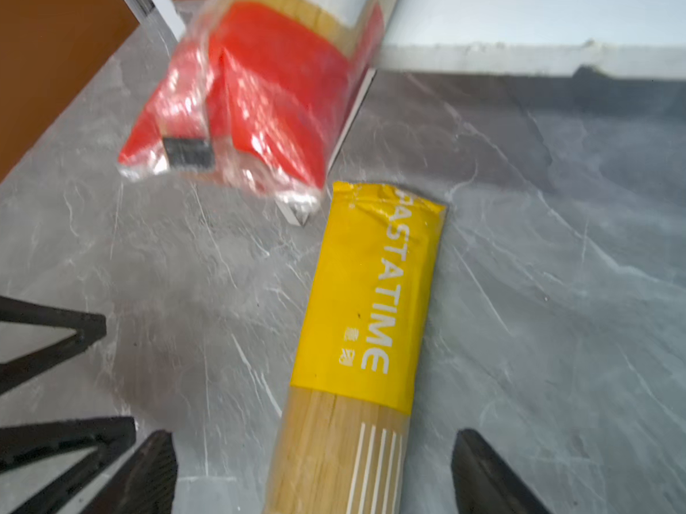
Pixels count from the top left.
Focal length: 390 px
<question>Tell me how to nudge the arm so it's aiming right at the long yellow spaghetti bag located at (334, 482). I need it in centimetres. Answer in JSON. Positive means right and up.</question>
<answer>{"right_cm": 0.6, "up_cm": -10.6}</answer>
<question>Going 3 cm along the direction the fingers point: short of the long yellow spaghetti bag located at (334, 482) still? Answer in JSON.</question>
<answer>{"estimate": true}</answer>
